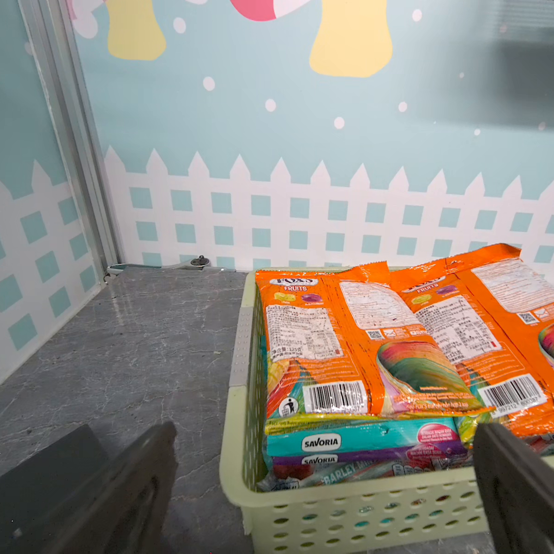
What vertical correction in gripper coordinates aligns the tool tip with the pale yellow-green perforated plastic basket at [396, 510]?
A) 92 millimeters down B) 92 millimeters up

A)

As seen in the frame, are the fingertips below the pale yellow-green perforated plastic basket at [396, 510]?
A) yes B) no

B)

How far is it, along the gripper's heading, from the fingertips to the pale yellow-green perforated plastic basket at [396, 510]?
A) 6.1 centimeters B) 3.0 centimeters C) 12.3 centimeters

B)

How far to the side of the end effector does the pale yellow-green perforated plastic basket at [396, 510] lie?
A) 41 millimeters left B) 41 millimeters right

B)

